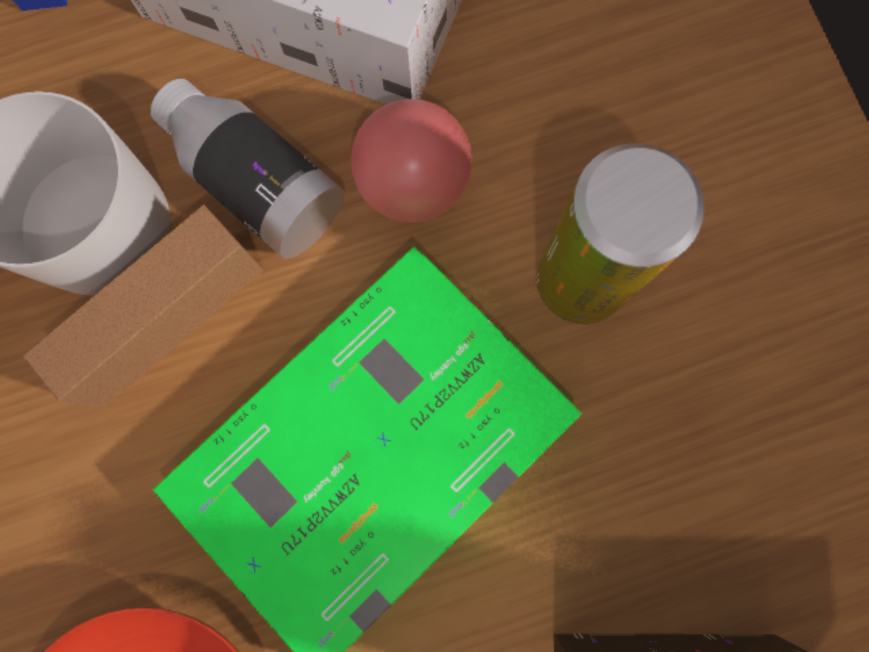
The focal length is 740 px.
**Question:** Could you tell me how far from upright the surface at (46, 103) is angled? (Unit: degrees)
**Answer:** 1

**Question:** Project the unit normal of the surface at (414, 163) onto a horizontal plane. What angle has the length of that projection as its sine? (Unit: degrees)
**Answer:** 25

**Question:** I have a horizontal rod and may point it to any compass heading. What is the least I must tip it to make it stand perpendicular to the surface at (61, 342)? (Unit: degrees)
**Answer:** 90

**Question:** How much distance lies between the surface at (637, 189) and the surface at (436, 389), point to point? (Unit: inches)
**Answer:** 6.0

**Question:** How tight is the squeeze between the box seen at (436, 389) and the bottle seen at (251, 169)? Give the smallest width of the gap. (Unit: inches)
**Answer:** 1.9

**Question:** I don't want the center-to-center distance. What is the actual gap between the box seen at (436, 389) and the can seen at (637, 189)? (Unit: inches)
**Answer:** 1.3

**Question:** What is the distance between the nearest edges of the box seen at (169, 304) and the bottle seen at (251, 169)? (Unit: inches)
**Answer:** 0.3

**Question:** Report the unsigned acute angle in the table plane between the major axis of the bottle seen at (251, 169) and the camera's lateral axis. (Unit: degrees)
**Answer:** 41

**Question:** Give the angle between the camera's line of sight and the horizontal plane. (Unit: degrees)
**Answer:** 79

